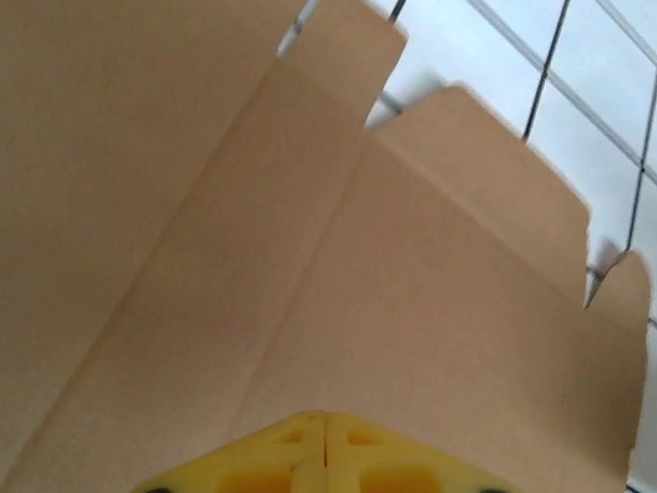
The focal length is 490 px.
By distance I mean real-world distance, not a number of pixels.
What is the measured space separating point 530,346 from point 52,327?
21.1cm

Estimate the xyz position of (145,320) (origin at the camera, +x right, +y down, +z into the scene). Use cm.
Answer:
(-6.0, 2.4, 16.0)

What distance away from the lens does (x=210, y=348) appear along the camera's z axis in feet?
0.55

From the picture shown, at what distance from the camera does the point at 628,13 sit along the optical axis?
370 millimetres

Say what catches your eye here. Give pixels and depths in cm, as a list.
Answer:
- brown sheet [293, 268]: 19.1 cm

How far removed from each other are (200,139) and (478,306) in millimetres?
146

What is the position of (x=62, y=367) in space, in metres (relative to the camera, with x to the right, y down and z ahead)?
(-0.080, 0.037, 0.145)

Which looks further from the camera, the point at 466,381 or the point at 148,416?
the point at 466,381

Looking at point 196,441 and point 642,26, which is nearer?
point 196,441

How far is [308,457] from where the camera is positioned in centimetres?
7.2

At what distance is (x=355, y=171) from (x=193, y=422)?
0.12 meters

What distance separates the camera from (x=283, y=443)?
0.08 m

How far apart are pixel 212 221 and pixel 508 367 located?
15.5 cm

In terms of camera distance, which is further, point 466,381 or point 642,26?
point 642,26

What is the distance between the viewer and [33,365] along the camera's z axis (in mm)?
142

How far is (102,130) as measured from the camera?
167mm

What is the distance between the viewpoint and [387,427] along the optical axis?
0.20 m

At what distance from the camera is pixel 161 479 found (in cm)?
6.6
